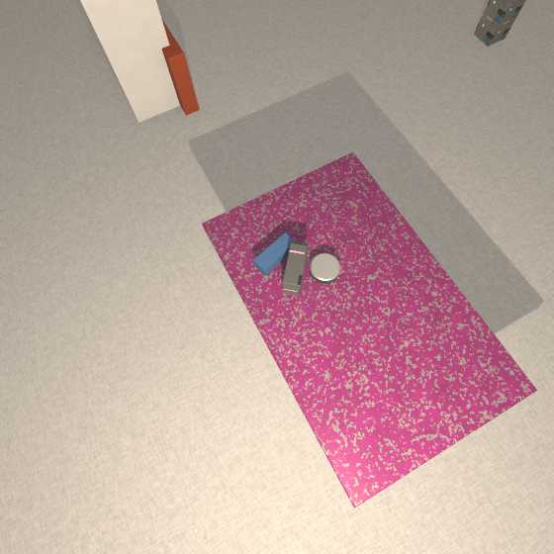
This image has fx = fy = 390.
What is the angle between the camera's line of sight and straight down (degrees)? 22 deg.
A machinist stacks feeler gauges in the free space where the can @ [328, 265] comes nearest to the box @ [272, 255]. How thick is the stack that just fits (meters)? 0.065 m.
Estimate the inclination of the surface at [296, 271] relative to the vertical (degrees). 90 deg.
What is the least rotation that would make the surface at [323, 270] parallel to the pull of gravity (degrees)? 90 deg.
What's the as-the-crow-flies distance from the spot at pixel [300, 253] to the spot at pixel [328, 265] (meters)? 0.096 m.
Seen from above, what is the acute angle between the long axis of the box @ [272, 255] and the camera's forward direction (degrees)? 49 deg.
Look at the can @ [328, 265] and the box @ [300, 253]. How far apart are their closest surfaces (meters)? 0.013 m.
